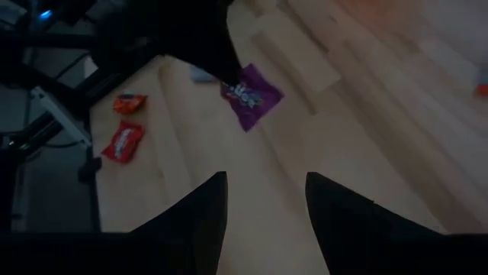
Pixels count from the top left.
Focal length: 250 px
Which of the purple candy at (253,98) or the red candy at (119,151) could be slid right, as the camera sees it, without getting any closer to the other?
the purple candy
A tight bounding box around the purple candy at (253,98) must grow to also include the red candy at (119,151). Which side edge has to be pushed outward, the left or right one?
left
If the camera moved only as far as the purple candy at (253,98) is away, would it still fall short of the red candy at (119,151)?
yes
